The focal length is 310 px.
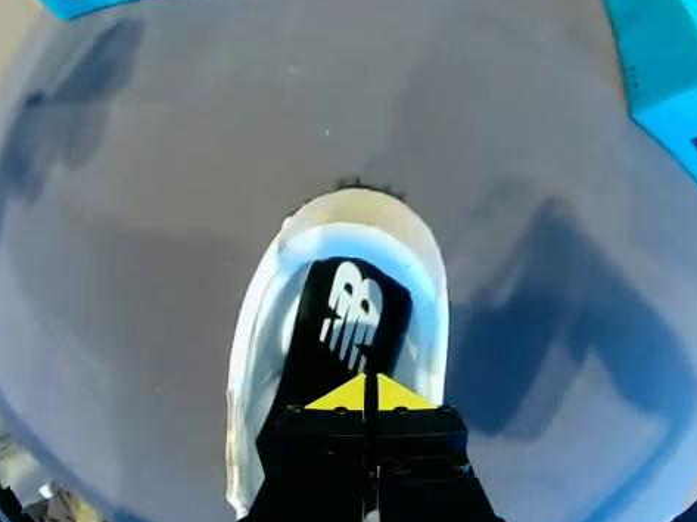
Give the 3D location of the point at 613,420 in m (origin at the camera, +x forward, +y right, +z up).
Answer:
(0.201, 0.272, -0.169)

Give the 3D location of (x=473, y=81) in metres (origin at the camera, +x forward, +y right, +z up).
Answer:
(0.199, 0.095, 0.141)

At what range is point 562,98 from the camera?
200mm

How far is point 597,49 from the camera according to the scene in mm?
201

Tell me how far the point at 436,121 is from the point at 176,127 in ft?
0.644

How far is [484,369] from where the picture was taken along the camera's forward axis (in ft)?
0.653

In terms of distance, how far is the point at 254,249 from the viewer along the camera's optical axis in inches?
7.78

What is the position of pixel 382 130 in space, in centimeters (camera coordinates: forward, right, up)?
(19.8, 2.2, 8.9)

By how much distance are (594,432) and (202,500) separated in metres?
0.384

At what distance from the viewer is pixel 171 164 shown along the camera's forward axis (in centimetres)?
19.7

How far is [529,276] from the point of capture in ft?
0.653

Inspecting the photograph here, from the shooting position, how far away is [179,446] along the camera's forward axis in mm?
197

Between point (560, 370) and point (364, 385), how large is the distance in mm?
203

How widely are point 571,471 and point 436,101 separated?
371 millimetres

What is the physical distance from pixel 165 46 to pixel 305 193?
8.23 inches

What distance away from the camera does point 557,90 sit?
20.0cm

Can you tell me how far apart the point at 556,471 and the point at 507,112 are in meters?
0.334

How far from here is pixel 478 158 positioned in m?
0.199
